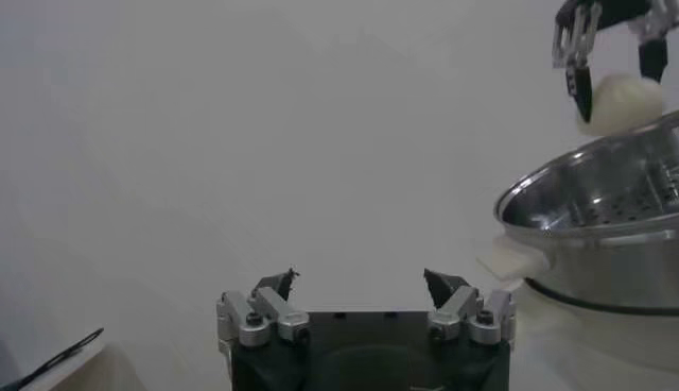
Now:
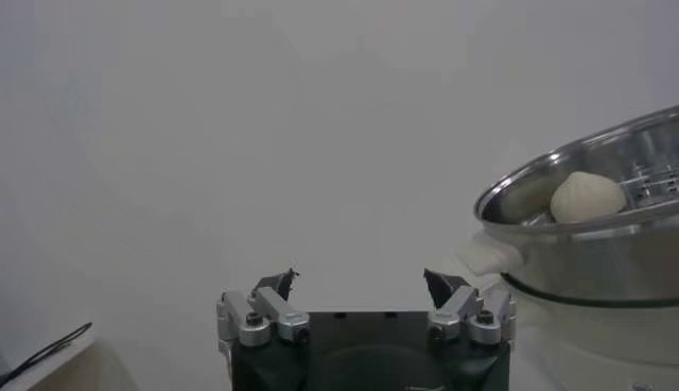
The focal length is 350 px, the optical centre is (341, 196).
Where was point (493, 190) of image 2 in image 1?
[513, 191]
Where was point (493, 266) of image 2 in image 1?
[518, 271]
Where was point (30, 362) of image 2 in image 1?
[44, 368]
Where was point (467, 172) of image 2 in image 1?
[481, 173]
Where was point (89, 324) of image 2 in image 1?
[101, 330]
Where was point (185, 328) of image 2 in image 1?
[196, 334]
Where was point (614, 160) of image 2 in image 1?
[641, 159]
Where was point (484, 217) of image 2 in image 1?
[505, 219]
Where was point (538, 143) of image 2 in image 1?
[554, 143]
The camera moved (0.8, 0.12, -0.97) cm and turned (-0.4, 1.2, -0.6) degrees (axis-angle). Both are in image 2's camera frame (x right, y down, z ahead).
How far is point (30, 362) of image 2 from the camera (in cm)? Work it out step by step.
In image 1: (44, 368)
Lens distortion: small
With the camera's turn undone = (44, 368) rotated by (0.4, -1.2, 0.6) degrees = (30, 365)
Parallax in y = 365 - 362 = 3 px, too small to triangulate
Depth ~ 60.4 cm
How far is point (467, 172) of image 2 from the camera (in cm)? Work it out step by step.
In image 1: (481, 173)
Lens distortion: small
With the camera's turn undone = (481, 173) rotated by (0.4, -1.2, 0.6) degrees = (473, 172)
Parallax in x = 473 - 467 = 6 px, too small to triangulate
Depth ~ 65.0 cm
